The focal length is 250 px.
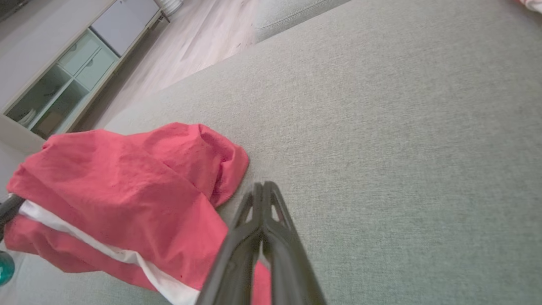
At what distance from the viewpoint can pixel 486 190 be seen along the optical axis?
0.160 m

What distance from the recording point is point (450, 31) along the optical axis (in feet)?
0.807

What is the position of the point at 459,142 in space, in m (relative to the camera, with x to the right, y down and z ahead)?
(0.135, -0.007, 0.183)

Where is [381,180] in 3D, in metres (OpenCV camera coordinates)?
(0.085, 0.022, 0.194)

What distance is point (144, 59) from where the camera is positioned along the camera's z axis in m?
2.433

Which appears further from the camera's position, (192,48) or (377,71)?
(192,48)

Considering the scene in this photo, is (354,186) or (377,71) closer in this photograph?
(354,186)

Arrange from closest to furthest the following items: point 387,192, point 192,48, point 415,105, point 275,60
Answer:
point 387,192 → point 415,105 → point 275,60 → point 192,48

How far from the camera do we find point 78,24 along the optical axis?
2205mm

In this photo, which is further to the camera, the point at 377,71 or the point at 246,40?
the point at 246,40

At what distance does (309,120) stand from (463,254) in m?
0.165

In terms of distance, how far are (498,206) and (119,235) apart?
27.8 centimetres

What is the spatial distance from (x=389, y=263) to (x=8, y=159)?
246.1cm

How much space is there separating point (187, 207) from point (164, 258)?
0.047 m

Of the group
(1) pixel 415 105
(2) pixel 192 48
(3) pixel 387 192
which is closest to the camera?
(3) pixel 387 192

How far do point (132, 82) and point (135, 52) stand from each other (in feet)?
2.779

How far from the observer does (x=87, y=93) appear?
1954 mm

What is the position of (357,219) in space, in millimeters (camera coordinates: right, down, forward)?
(65, 51, 187)

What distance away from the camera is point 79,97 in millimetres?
1938

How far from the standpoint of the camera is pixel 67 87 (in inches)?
73.35

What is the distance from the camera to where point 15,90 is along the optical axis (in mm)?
1713

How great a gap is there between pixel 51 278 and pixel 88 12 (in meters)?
2.845

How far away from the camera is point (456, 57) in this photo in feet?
0.736
